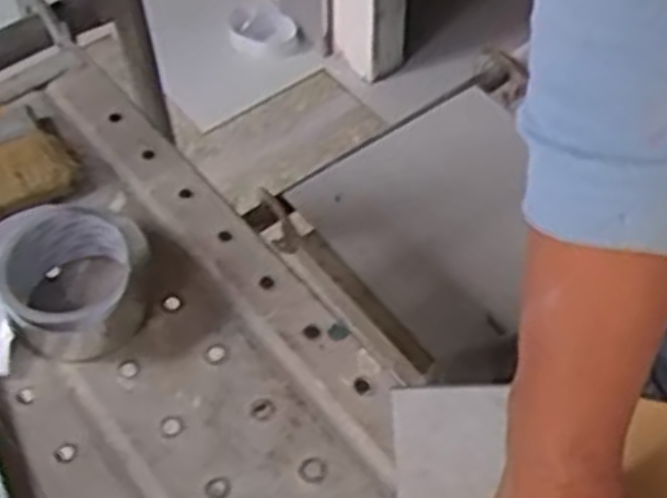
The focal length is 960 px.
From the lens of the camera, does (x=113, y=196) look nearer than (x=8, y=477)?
No

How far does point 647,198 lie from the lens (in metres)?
0.350

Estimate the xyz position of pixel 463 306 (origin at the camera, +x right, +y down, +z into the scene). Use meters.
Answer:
(0.139, 0.061, 1.028)

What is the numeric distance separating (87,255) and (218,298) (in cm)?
9.4

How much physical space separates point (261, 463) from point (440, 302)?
516 millimetres

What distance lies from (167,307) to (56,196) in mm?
119

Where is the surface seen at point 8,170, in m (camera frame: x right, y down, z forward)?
(-0.221, -0.054, 0.642)

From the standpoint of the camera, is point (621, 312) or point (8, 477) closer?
point (621, 312)

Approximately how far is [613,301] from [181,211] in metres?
0.352

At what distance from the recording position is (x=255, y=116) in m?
1.815

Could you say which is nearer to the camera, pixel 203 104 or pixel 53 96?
pixel 53 96

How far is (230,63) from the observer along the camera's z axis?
186.7 cm

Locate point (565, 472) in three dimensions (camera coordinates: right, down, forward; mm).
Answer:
(95, 92, 398)

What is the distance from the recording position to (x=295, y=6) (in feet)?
6.406

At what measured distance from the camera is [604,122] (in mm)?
343

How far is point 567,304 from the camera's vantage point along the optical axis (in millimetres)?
385

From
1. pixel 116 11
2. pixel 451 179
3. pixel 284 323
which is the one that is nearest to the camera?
pixel 284 323

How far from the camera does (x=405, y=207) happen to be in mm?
1104

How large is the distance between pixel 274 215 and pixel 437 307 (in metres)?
0.231

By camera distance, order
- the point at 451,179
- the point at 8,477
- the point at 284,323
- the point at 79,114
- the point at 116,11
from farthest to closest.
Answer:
the point at 451,179 > the point at 116,11 > the point at 79,114 > the point at 284,323 > the point at 8,477

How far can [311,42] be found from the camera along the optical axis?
1.907 m

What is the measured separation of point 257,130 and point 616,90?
1487mm

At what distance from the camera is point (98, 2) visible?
2.589ft
